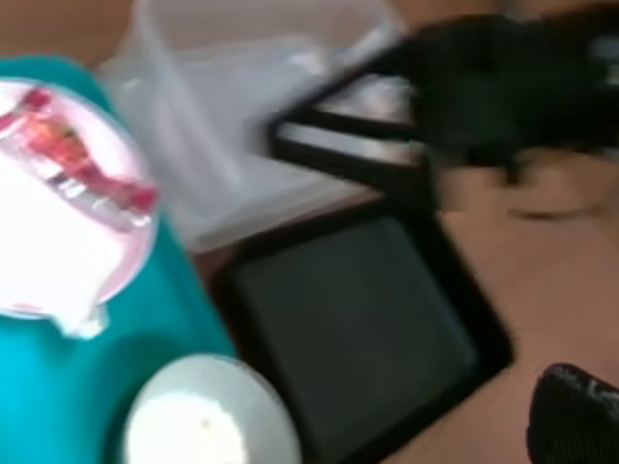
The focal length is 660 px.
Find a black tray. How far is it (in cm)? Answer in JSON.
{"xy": [367, 324], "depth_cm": 58.6}
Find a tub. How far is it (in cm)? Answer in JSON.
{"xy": [245, 92], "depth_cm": 65.9}
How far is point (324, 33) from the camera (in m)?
0.743
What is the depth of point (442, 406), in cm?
56.7
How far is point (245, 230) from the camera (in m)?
0.564
